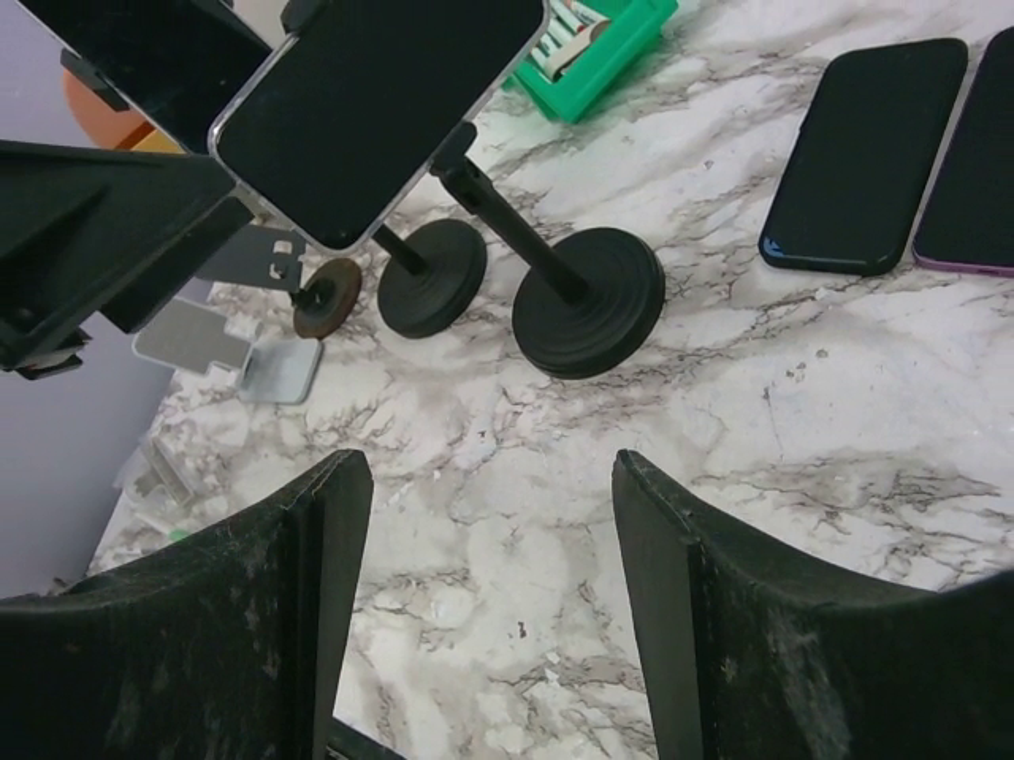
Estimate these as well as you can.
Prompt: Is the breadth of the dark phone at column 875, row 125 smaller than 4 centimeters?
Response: No.

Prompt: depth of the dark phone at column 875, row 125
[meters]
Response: 0.354 meters.

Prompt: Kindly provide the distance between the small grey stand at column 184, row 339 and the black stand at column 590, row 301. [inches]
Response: 15.0 inches.

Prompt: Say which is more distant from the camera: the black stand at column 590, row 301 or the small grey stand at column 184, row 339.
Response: The small grey stand.

